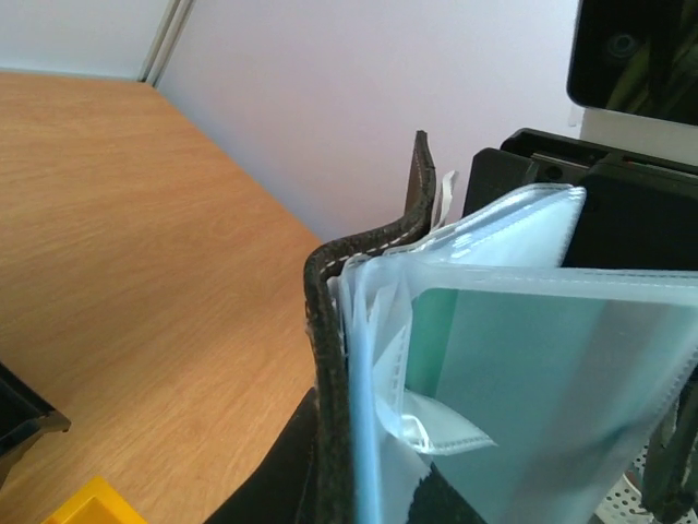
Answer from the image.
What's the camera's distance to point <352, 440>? 6.8 cm
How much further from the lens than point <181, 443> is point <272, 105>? 41.8 cm
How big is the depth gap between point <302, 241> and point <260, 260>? 11.9 cm
